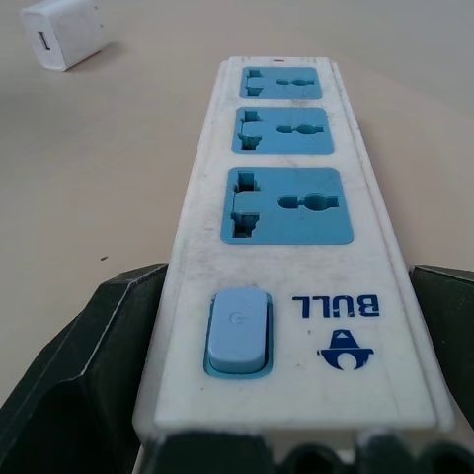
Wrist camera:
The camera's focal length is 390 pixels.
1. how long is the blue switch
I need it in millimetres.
At its longest, the blue switch measures roughly 16 mm.
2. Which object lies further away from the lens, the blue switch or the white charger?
Measured from the camera, the farther of the blue switch and the white charger is the white charger.
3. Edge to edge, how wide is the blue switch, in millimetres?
The blue switch is roughly 10 mm across.
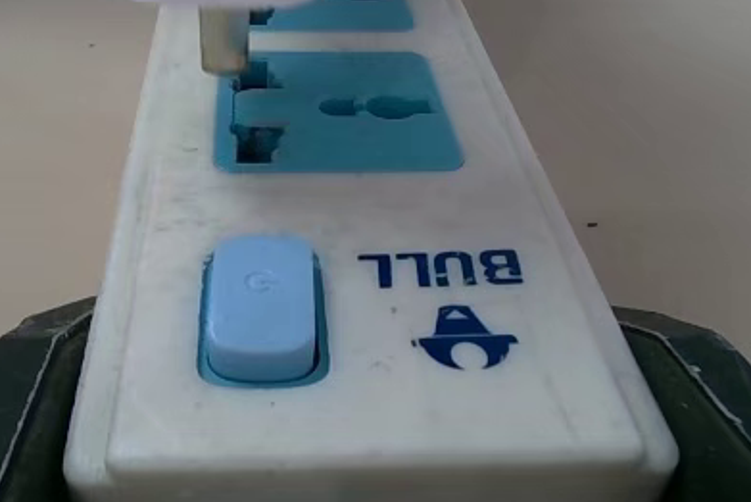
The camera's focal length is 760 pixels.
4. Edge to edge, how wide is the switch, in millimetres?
The switch is roughly 10 mm across.
